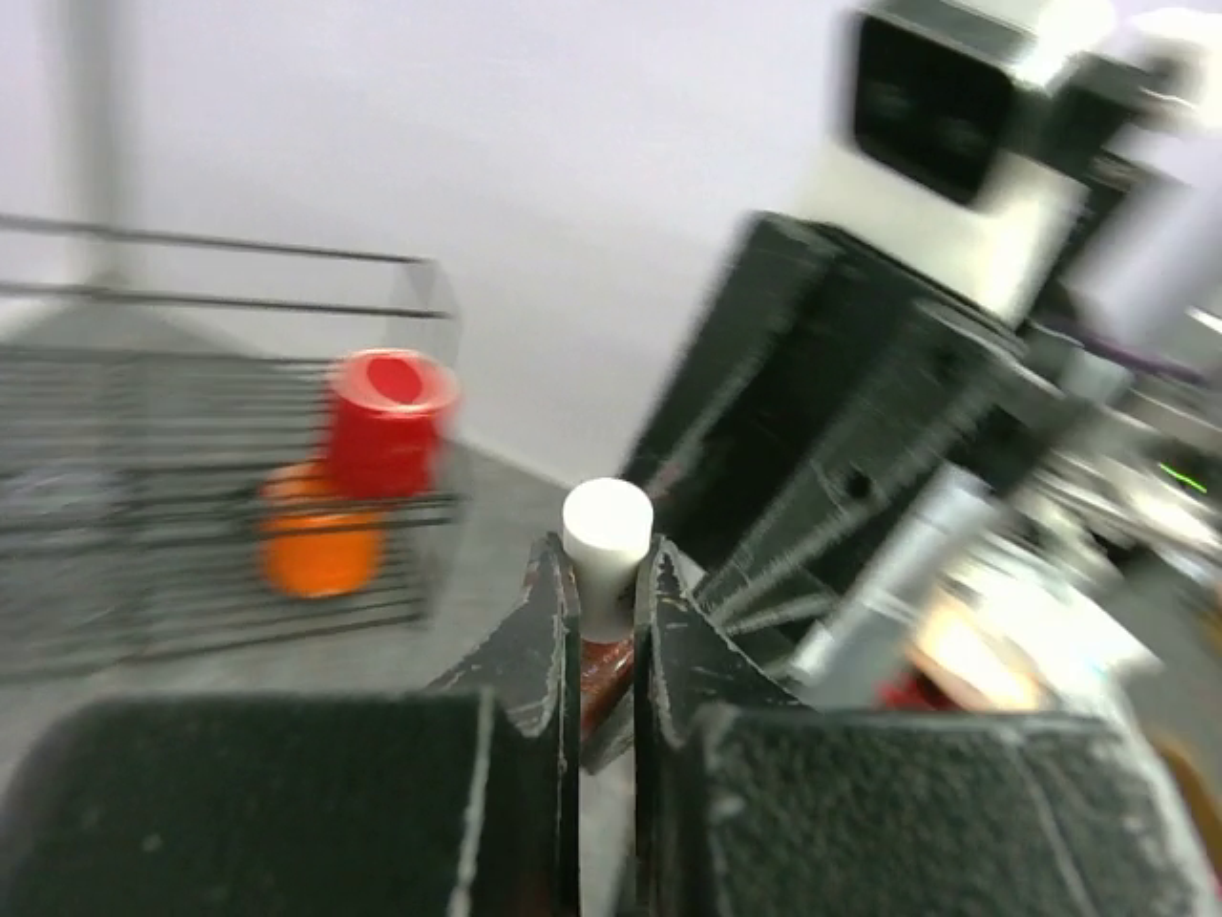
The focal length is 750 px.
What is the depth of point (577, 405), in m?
0.855
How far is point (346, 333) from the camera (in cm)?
84.9
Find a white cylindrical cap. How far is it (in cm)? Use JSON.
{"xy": [608, 511], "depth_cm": 13.3}
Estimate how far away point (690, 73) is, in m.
0.636
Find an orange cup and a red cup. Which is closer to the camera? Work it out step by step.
Orange cup: pixel (319, 545), depth ≈ 58.4 cm
Red cup: pixel (392, 396), depth ≈ 51.1 cm
Comparison: 51.1 < 58.4
Closer to the camera: red cup
